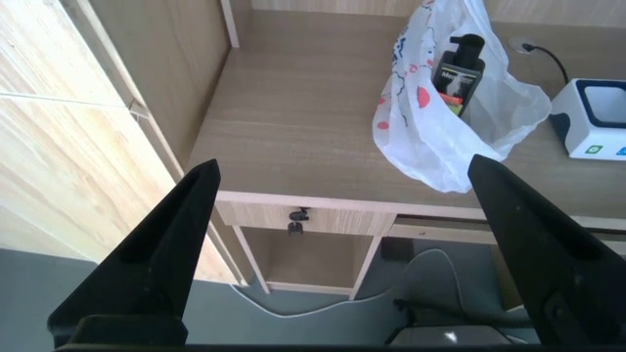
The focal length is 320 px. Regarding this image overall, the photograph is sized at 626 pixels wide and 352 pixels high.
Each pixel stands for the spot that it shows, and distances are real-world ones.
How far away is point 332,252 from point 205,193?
93.6 cm

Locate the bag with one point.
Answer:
(455, 108)

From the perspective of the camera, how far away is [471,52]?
43.3cm

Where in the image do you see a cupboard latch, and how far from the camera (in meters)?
(296,220), 0.490 meters

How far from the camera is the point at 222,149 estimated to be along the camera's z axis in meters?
0.486

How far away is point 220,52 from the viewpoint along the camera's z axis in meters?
0.593

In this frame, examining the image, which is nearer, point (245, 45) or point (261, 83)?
point (261, 83)

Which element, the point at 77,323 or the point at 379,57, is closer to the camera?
the point at 77,323

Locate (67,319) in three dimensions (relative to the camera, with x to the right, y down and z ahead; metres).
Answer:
(-0.051, 0.029, 0.068)

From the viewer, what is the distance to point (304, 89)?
1.850 feet

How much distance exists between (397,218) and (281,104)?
27.0cm

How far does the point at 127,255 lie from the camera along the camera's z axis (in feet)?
0.271

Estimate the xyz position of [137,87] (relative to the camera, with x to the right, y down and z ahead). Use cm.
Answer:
(-20.4, -11.2, 37.9)

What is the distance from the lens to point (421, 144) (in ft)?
1.424

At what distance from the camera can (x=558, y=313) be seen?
82mm

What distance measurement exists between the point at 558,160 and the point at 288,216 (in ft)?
1.388

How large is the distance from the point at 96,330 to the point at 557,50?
83.6 centimetres

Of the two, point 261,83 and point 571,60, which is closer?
point 261,83

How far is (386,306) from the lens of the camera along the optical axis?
3.401 feet
